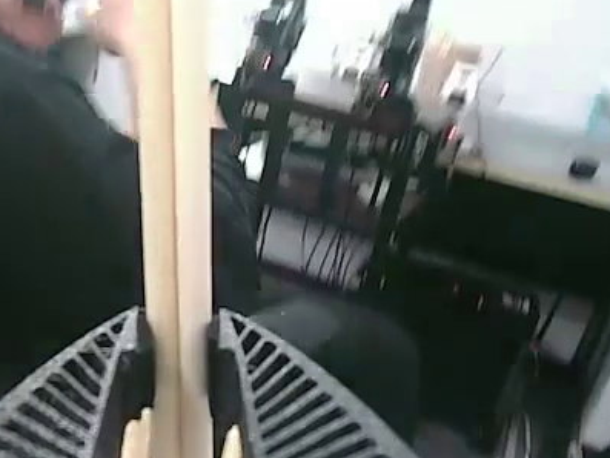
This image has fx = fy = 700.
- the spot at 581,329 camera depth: 147.2 cm.
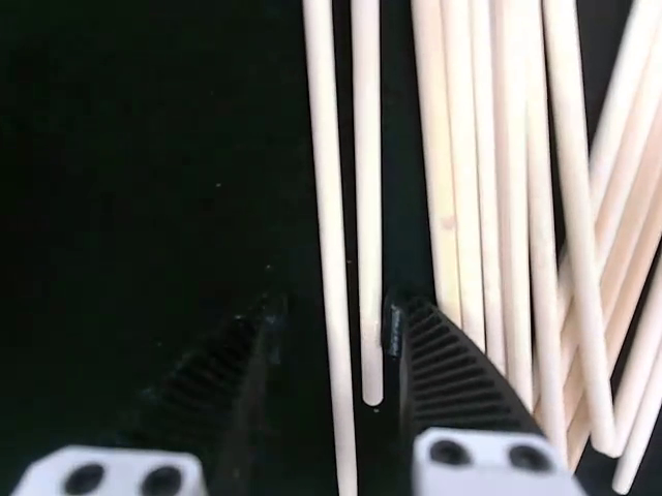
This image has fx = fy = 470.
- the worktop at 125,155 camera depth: 10.8 cm.
